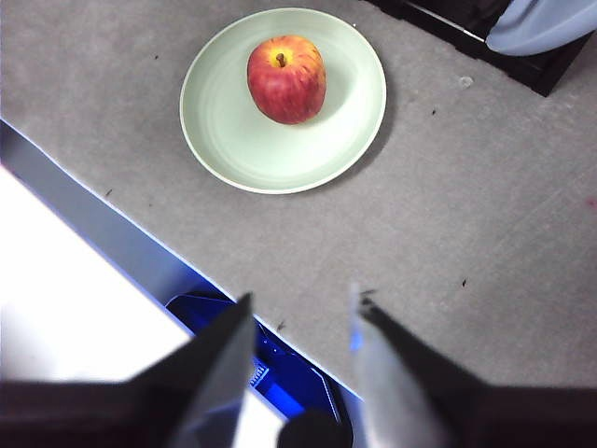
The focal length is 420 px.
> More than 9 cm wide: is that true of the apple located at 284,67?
no
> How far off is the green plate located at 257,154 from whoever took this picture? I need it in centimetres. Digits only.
41.4
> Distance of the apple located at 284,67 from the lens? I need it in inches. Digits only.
14.2
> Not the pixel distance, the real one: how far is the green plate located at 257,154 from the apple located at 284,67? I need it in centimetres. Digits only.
8.9
